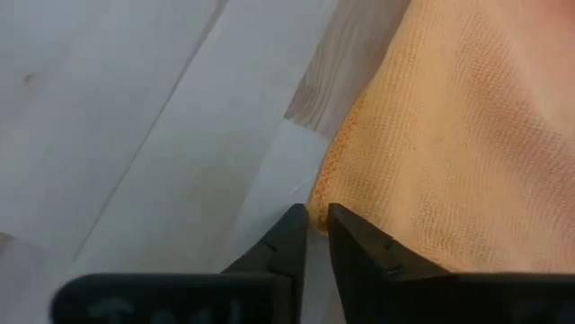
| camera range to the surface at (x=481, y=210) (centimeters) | 11.5 |
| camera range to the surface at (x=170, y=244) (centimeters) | 10.4 |
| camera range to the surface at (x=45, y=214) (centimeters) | 10.0 |
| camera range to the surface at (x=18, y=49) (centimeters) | 11.0 |
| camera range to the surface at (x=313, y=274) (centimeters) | 10.8 |
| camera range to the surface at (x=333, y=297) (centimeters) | 10.8 |
